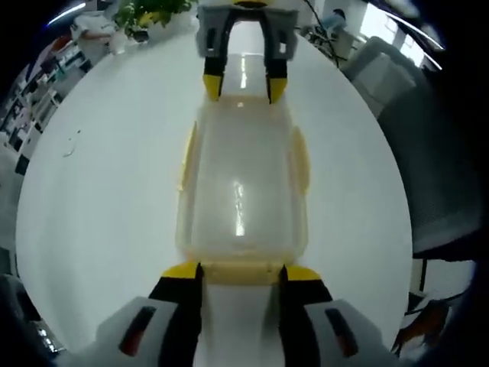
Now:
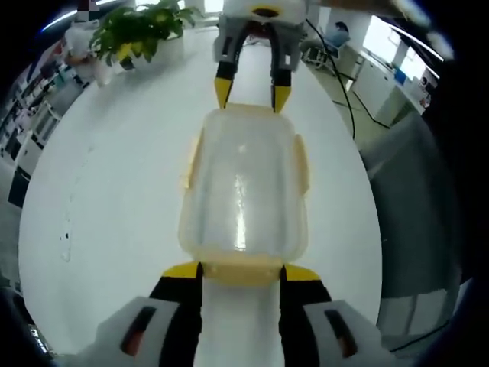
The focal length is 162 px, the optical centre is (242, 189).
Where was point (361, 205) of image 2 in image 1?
[345, 88]
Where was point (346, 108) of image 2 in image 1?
hidden
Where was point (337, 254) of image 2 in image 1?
[332, 104]
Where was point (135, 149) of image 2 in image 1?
[159, 64]
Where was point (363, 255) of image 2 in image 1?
[359, 115]
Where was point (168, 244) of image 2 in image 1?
[184, 91]
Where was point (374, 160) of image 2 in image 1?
[353, 71]
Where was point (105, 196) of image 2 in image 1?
[128, 90]
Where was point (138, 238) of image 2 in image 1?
[157, 96]
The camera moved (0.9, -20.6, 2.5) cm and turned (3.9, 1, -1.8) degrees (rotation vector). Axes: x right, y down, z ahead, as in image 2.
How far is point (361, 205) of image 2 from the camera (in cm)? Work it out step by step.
In image 1: (345, 88)
Lens distortion: too large to triangulate
Depth ≈ 21.9 cm
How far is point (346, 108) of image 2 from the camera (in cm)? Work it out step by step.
In image 1: hidden, so can't triangulate
Depth ≈ 175.3 cm
